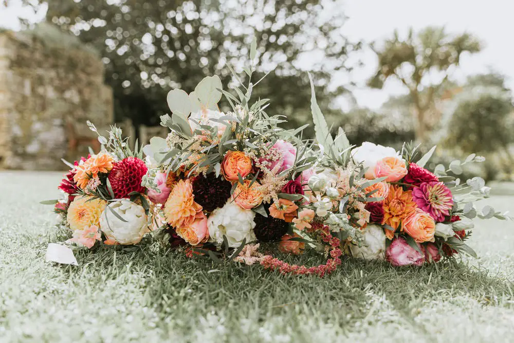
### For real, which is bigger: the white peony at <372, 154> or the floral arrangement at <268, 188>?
The floral arrangement

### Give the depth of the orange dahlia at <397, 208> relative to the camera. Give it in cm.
92.1 centimeters

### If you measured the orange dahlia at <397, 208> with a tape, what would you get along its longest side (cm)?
9.5 centimeters

